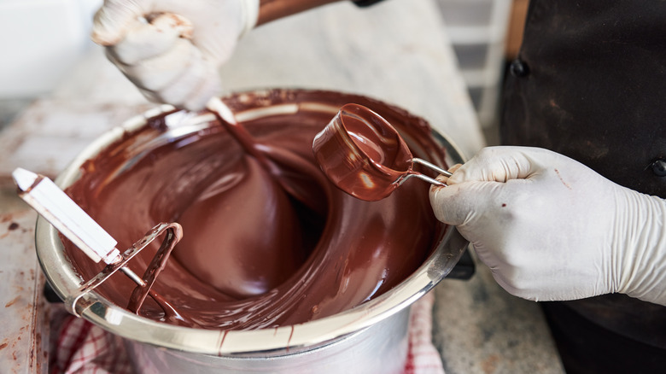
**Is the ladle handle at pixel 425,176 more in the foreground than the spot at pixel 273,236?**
yes

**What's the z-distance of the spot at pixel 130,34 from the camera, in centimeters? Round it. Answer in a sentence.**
The range from the camera to the spot at pixel 130,34 is 58 centimeters.

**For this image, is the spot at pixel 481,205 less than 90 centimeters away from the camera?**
yes

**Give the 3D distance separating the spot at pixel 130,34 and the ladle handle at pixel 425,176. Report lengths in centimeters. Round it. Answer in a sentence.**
Going straight from the spot at pixel 130,34 to the ladle handle at pixel 425,176 covers 27 centimeters.

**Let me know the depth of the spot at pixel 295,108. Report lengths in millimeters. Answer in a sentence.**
Relative to the camera, the spot at pixel 295,108 sits at a depth of 729 millimeters.

